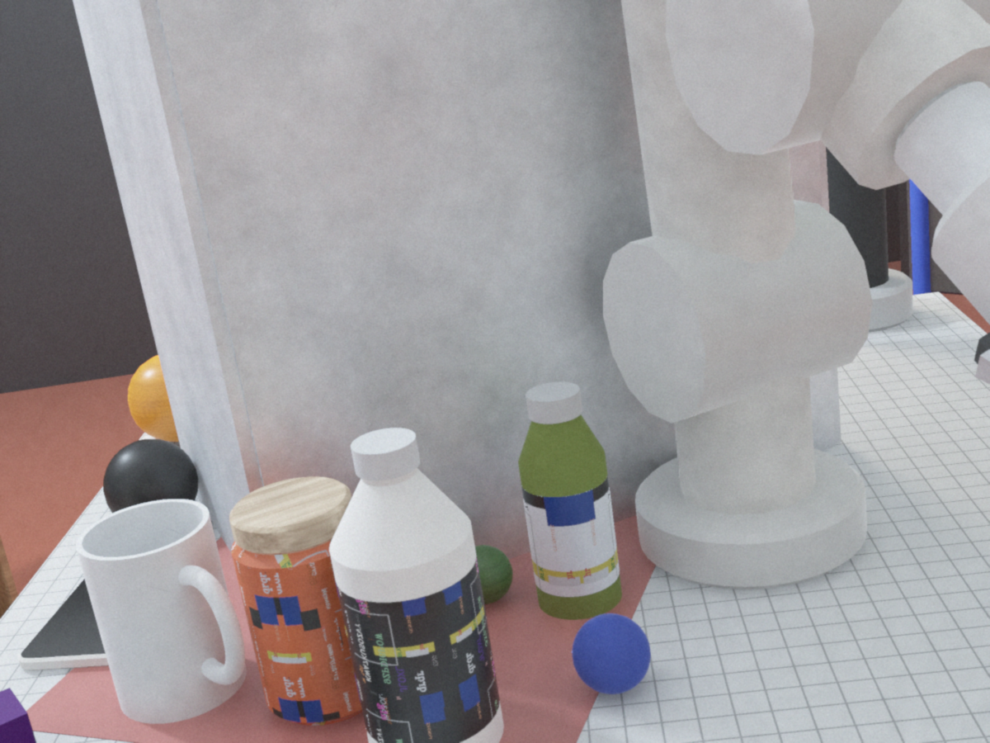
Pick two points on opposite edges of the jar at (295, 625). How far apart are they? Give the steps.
Actual size ≈ 12.4 cm
Opposite edges: (288, 479), (301, 723)
Apparent size = √((301 − 288)² + (723 − 479)²) = 244 px
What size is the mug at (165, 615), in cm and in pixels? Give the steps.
Actual size ≈ 12.0 cm
Opposite edges: (135, 505), (193, 716)
Apparent size = √((193 − 135)² + (716 − 505)²) = 219 px
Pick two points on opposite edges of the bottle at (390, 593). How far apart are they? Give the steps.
Actual size ≈ 6.5 cm
Opposite edges: (340, 602), (480, 579)
Apparent size = √((480 − 340)² + (602 − 579)²) = 142 px
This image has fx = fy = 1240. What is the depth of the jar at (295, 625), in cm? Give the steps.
Depth = focal length × actual size ÷ apparent size = 1240 × 12.4 ÷ 244 = 63.0 cm
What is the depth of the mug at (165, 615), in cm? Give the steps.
Depth = focal length × actual size ÷ apparent size = 1240 × 12.0 ÷ 219 = 67.9 cm
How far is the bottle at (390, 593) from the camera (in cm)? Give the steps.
Depth = focal length × actual size ÷ apparent size = 1240 × 6.5 ÷ 142 = 56.8 cm
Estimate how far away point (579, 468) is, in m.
0.673
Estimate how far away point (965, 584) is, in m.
0.680
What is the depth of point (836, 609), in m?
0.675
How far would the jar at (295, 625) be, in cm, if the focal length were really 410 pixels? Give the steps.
Depth = focal length × actual size ÷ apparent size = 410 × 12.4 ÷ 244 = 20.8 cm
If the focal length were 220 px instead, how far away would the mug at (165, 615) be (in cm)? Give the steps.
Depth = focal length × actual size ÷ apparent size = 220 × 12.0 ÷ 219 = 12.1 cm
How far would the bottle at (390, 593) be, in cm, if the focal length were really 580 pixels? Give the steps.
Depth = focal length × actual size ÷ apparent size = 580 × 6.5 ÷ 142 = 26.5 cm
